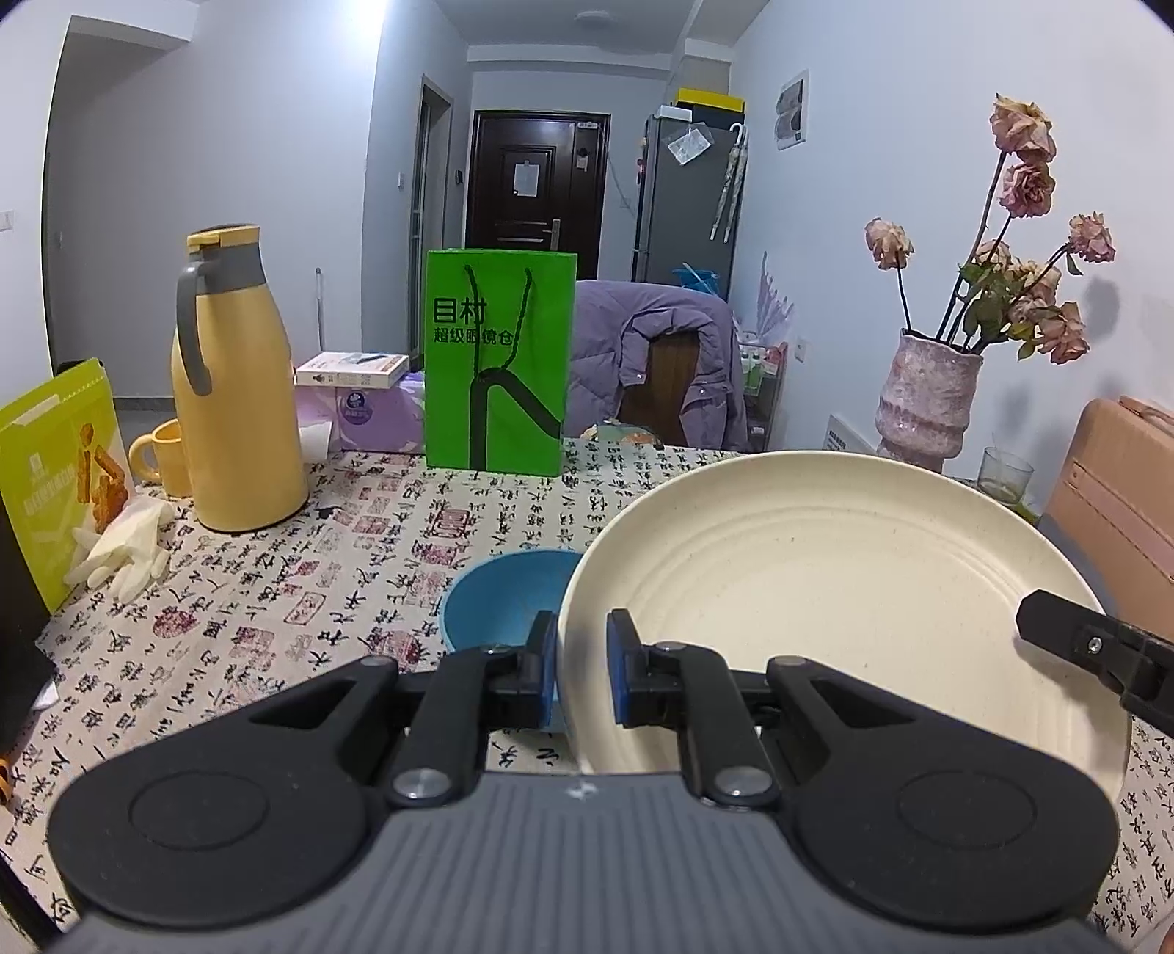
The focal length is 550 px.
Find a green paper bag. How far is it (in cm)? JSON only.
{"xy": [499, 312], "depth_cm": 61.6}
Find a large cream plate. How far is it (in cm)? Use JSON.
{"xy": [882, 571], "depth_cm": 19.8}
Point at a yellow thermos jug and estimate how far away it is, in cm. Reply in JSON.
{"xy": [230, 352], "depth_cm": 44.0}
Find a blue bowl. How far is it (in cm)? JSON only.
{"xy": [491, 604], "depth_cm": 39.3}
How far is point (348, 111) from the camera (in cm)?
216.6
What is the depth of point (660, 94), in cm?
392.6
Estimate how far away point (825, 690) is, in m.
0.087
